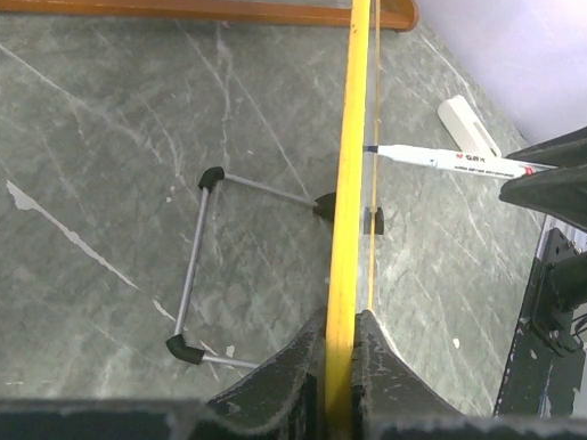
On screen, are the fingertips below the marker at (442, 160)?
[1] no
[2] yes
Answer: [2] yes
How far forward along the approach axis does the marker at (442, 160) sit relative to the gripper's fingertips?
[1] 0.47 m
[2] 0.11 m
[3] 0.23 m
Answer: [2] 0.11 m
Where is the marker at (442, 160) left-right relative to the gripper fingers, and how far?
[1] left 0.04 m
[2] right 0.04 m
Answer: [2] right 0.04 m
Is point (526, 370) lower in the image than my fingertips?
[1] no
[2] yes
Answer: [2] yes
